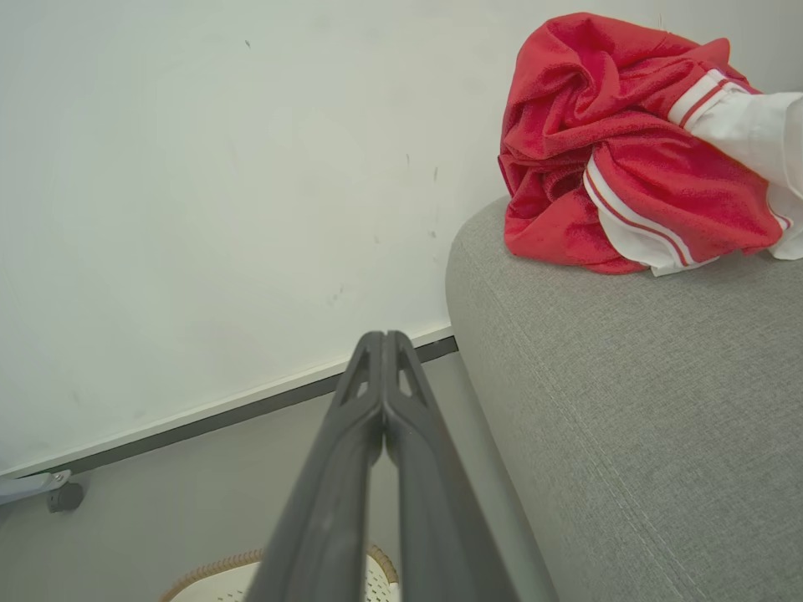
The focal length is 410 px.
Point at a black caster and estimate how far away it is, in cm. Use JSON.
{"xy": [66, 496], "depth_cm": 79.8}
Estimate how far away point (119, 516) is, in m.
0.766
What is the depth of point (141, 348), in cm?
73.7
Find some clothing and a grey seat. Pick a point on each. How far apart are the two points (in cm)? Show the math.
Clothing: at (653, 151), depth ~ 25.8 cm
Grey seat: at (705, 395), depth ~ 21.0 cm
Gap in the image plane ~ 15.3 cm
Depth gap = 25.8 - 21.0 = 4.8 cm
Straight-line distance = sqrt(gap in the image plane**2 + depth gap**2) = sqrt(15.3**2 + 4.8**2) = 16.0 cm
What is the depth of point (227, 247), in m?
0.648
